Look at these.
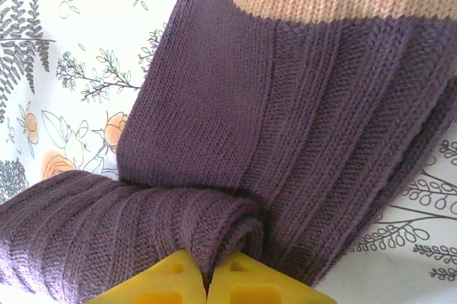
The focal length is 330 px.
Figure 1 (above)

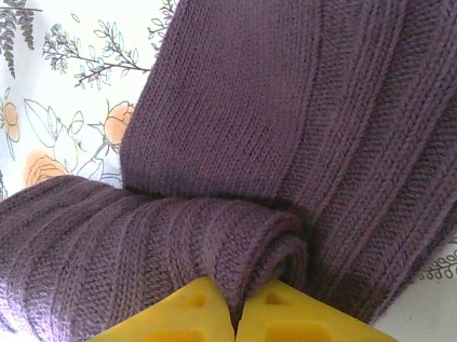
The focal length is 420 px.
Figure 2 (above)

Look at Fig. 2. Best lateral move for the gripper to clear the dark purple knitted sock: right.
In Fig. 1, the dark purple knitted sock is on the left.
